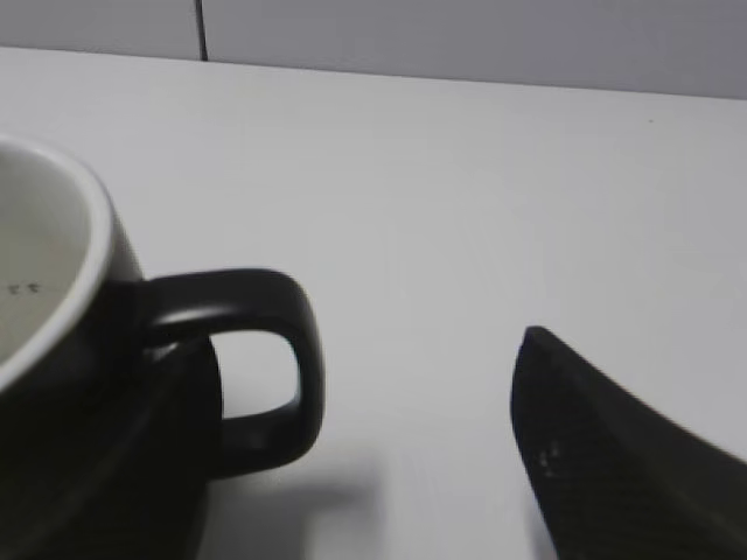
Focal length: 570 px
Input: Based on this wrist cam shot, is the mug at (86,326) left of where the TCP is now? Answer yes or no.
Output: yes
